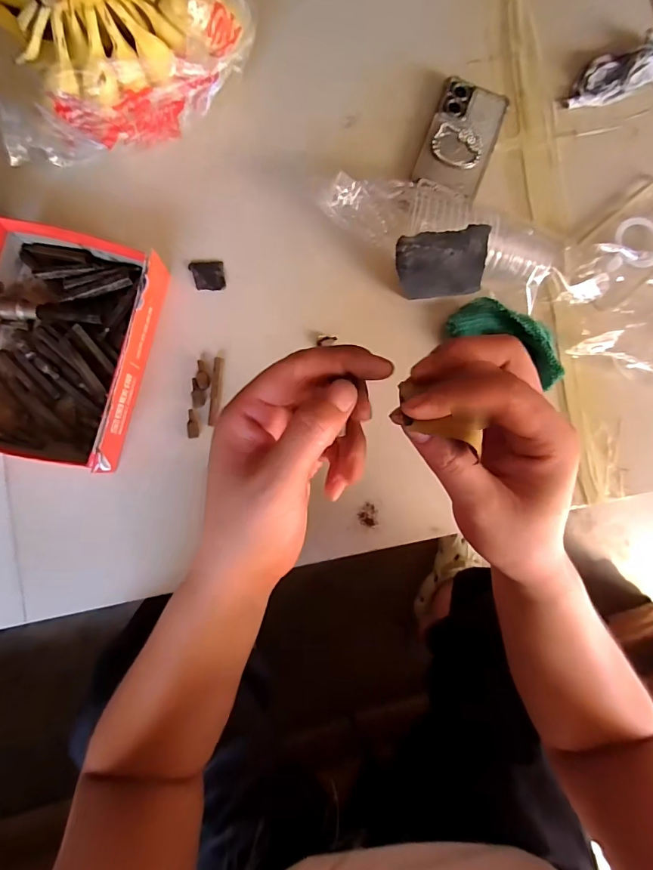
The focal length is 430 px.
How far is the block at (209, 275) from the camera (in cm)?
44.6
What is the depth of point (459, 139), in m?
0.464
